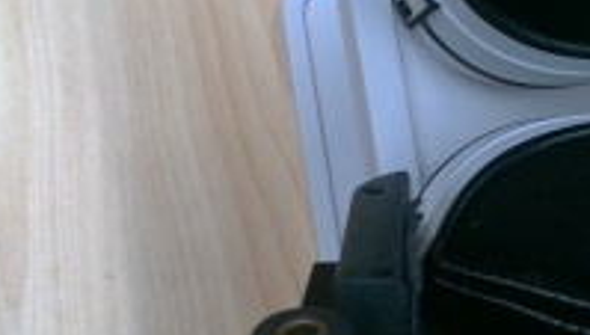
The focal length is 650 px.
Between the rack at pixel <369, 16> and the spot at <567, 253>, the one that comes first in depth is the spot at <567, 253>.
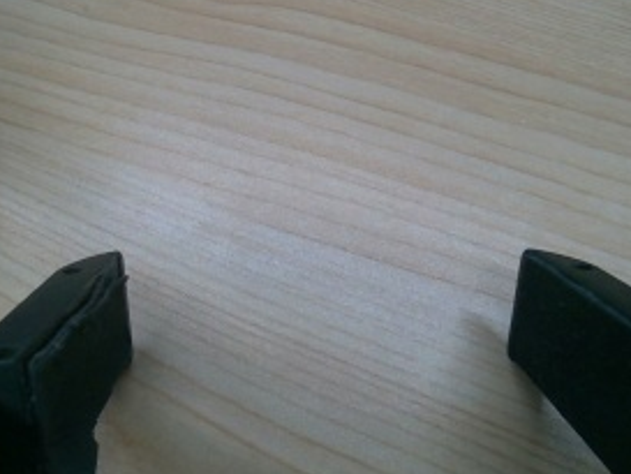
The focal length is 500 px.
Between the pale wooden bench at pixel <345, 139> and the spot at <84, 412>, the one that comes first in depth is the spot at <84, 412>.
